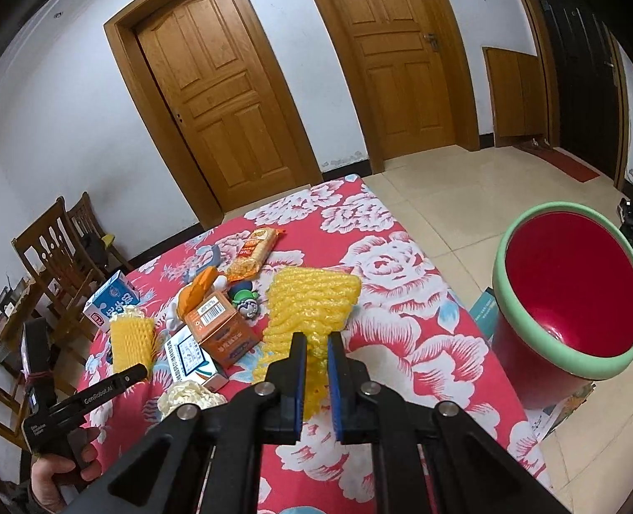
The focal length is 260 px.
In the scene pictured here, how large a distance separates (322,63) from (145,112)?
1.207 m

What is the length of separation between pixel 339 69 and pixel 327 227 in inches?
59.19

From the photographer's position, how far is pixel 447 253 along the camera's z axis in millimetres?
974

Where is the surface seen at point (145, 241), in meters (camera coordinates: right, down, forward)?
(-1.477, -0.165, 1.861)

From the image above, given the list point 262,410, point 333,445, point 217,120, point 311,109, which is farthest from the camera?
point 217,120

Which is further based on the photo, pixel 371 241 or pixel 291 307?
pixel 371 241

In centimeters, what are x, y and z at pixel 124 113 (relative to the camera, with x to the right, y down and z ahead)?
(-133.8, -104.7, 120.6)

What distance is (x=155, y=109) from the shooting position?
131.4 centimetres

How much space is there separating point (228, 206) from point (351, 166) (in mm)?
1076

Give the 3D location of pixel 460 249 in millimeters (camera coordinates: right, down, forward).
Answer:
(611, -42, 965)

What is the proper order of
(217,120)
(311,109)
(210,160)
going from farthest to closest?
(210,160), (217,120), (311,109)

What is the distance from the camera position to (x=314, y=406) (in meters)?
0.121

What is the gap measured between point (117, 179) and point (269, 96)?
131.9 cm

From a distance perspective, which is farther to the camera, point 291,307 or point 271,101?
point 271,101

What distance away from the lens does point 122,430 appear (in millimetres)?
176

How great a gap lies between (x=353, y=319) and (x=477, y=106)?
2144mm

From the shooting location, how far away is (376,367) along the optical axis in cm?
17.1

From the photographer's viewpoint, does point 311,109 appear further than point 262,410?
Yes

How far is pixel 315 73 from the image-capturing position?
4.263 ft

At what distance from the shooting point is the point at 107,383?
0.491 feet

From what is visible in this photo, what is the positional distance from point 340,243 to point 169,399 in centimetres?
24.3

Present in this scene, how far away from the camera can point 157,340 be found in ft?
0.913

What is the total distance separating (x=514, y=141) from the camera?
1.572 m
